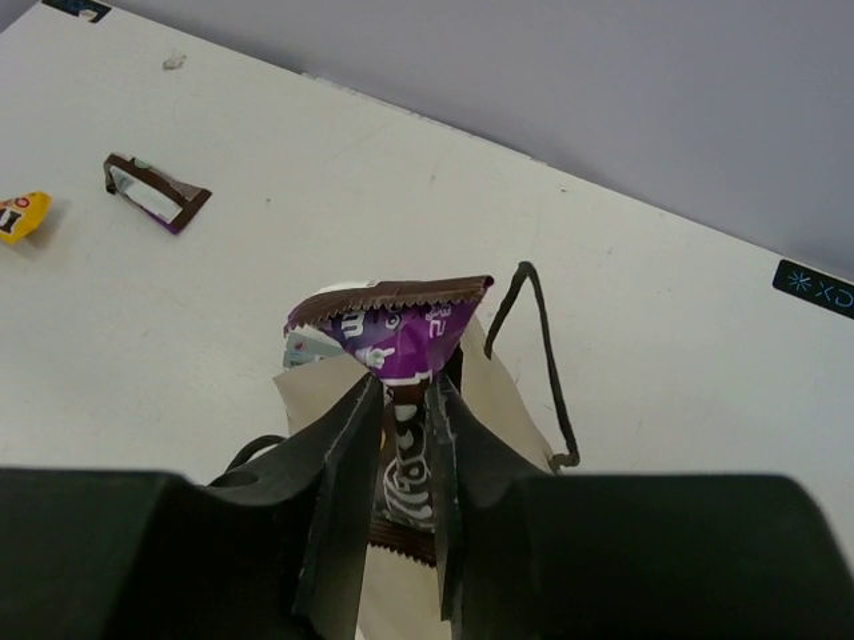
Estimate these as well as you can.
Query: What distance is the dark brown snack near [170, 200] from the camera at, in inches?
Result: About 21.2 in.
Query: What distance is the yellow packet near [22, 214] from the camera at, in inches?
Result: About 20.7 in.
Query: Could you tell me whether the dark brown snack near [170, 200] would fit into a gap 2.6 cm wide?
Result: No.
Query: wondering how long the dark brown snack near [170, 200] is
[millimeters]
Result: About 104 mm.
